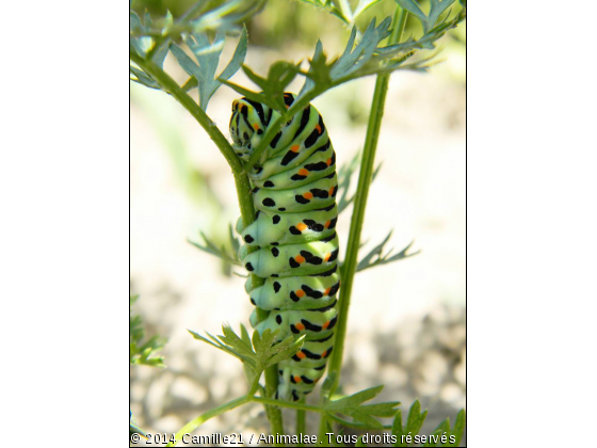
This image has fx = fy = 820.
1. How much is the width of the caterpillar body segment seen at (x=292, y=236)? Reply in plain English.
Approximately 0.012 metres.
2. How long is the caterpillar body segment seen at (x=292, y=236) at its longest point? Reply in plain English.
It's 0.040 metres long.
